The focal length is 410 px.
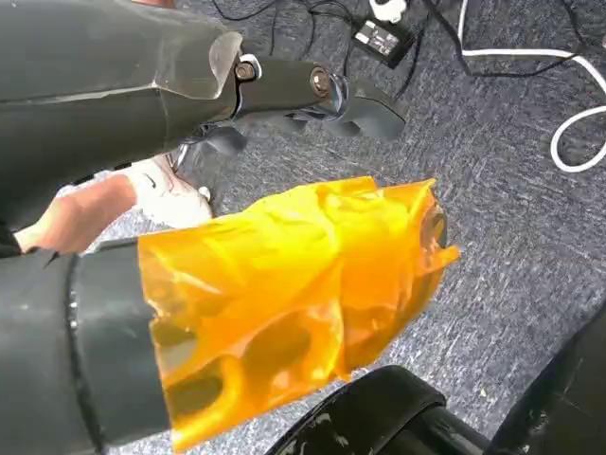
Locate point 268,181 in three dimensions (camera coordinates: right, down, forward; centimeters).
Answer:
(-7.5, -9.9, 87.5)

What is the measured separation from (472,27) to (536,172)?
0.890 feet

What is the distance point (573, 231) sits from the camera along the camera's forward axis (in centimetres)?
54.3

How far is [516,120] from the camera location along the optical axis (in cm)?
60.6

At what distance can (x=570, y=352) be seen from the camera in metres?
0.136

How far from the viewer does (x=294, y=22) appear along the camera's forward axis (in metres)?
0.898

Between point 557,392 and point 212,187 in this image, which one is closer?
point 557,392

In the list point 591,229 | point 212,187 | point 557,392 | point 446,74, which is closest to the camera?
point 557,392

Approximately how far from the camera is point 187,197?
93.1 cm

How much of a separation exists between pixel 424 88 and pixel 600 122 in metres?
0.265

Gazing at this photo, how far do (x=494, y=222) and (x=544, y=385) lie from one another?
0.529 metres

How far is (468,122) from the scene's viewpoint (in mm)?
648

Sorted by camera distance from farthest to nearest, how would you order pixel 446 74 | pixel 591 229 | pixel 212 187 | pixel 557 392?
1. pixel 212 187
2. pixel 446 74
3. pixel 591 229
4. pixel 557 392

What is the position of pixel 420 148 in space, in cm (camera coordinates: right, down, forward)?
(19.9, -13.4, 69.0)

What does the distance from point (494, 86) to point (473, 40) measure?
94 millimetres

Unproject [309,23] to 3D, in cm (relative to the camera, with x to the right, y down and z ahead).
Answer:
(1.3, -44.2, 87.7)

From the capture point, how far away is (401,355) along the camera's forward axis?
66.0 centimetres

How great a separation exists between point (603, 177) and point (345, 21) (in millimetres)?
550

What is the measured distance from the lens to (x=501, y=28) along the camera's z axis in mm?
640

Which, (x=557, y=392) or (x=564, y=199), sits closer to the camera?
(x=557, y=392)

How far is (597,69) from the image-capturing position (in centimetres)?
53.5

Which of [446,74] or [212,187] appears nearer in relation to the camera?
[446,74]
